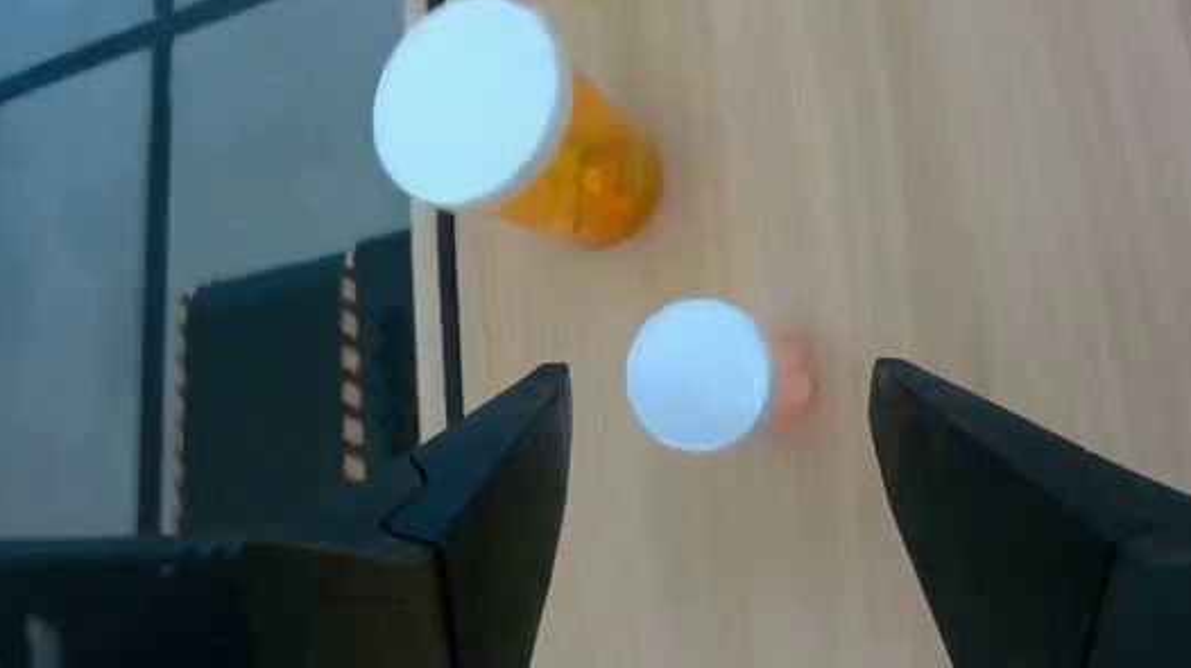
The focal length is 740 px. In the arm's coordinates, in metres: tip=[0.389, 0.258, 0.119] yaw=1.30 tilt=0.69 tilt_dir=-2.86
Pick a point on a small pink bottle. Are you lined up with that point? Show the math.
Small pink bottle: at (700, 379)
Spot straight below the gripper: (749, 399)
Gap right in the picture ≈ -0.008 m
Gap up in the picture ≈ 0.004 m
Picture right, in the arm's axes = (cos(yaw), sin(yaw)) = (cos(1.30), sin(1.30)) = (0.267, 0.964)
Picture up, in the arm's axes = (-sin(yaw), cos(yaw)) = (-0.964, 0.267)
Move = gap right · picture right + gap up · picture up = -0.008 · (0.267, 0.964) + 0.004 · (-0.964, 0.267) = (-0.006, -0.007) m
New position = tip + move = (0.389, 0.258) + (-0.006, -0.007) = (0.383, 0.251) m
Length of the move = √((-0.006)² + (-0.007)²) = 0.009 m
Lined up (within 0.02 m)? 0.009 < 0.02, so yes
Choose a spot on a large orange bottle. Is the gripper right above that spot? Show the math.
Large orange bottle: at (578, 189)
Spot straight below the gripper: (749, 399)
Gap right in the picture ≈ -0.045 m
Gap up in the picture ≈ 0.049 m
Picture right, in the arm's axes = (cos(yaw), sin(yaw)) = (cos(1.30), sin(1.30)) = (0.267, 0.964)
Picture up, in the arm's axes = (-sin(yaw), cos(yaw)) = (-0.964, 0.267)
Move = gap right · picture right + gap up · picture up = -0.045 · (0.267, 0.964) + 0.049 · (-0.964, 0.267) = (-0.059, -0.030) m
New position = tip + move = (0.389, 0.258) + (-0.059, -0.030) = (0.330, 0.228) m
Length of the move = √((-0.059)² + (-0.030)²) = 0.066 m
Lined up (within 0.02 m)? 0.066 ≥ 0.02, so no
